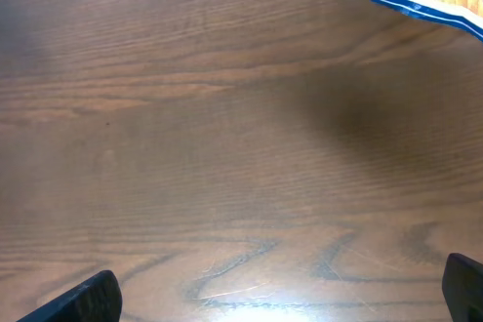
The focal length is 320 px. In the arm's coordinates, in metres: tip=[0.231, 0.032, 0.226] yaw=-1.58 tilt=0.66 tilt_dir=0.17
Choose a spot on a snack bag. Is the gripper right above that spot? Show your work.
Snack bag: at (473, 15)
Where the gripper would land: (304, 258)
Gap right in the picture ≈ 0.173 m
Gap up in the picture ≈ 0.240 m
Picture right, in the arm's axes = (cos(yaw), sin(yaw)) = (cos(-1.58), sin(-1.58)) = (-0.009, -1.000)
Picture up, in the arm's axes = (-sin(yaw), cos(yaw)) = (1.000, -0.009)
Move = gap right × picture right + gap up × picture up = 0.173 × (-0.009, -1.000) + 0.240 × (1.000, -0.009) = (0.238, -0.175) m
Goal = tip + move = (0.231, 0.032) + (0.238, -0.175) = (0.469, -0.143) m
Distance to move = √(0.238² + (-0.175)²) = 0.295 m
Lined up (within 0.02 m)? 0.295 ≥ 0.02, so no
